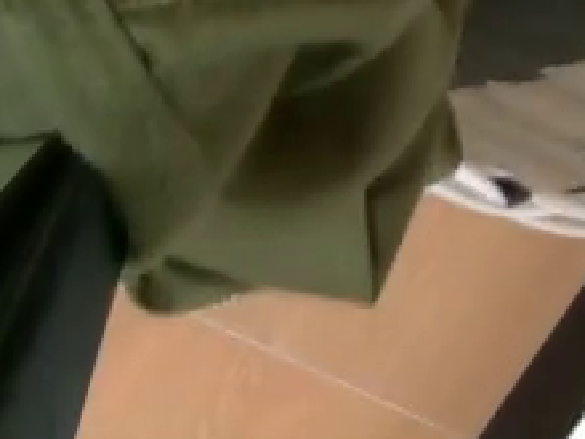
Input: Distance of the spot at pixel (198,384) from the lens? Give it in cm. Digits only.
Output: 70.7
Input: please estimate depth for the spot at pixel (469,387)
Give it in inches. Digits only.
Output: 31.4
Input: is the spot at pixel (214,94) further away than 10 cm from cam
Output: yes
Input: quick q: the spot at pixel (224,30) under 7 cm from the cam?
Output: no
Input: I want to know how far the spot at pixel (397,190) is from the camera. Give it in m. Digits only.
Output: 0.169
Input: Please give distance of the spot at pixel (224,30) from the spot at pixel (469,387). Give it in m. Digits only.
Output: 0.709
